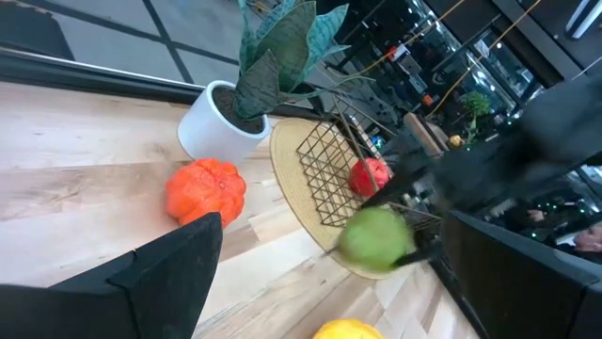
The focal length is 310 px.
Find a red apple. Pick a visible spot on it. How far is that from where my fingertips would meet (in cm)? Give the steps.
Where the fingertips would meet: at (332, 226), depth ≈ 11.0 cm
Red apple: at (360, 183), depth ≈ 64.4 cm
Forward = object depth − fingertip depth = 64.4 − 11.0 = 53.4 cm
Right of the fingertips ≈ 11.0 cm
Down from the fingertips ≈ 0.3 cm
Distance = √(forward² + right² + down²) = √(53.4² + 11.0² + 0.3²) = 54.5 cm
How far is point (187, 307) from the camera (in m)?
0.08
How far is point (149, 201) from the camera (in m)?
0.30
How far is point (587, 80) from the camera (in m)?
0.23
